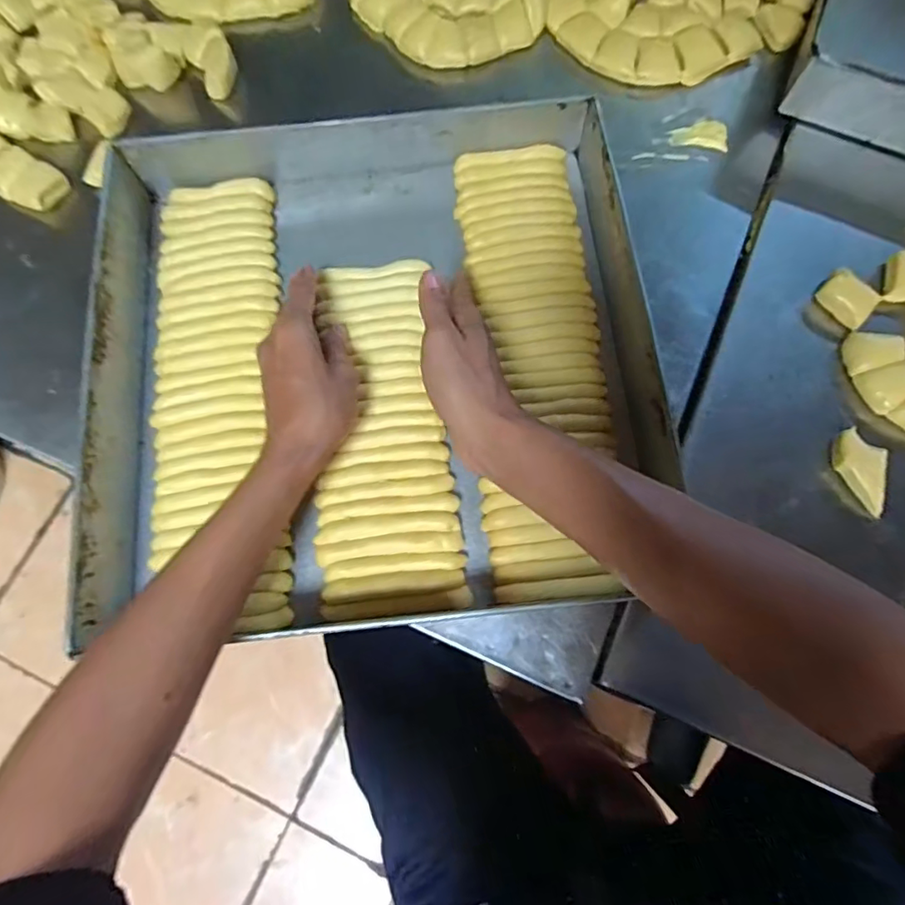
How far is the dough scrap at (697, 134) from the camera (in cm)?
51.7
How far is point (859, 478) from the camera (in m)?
0.42
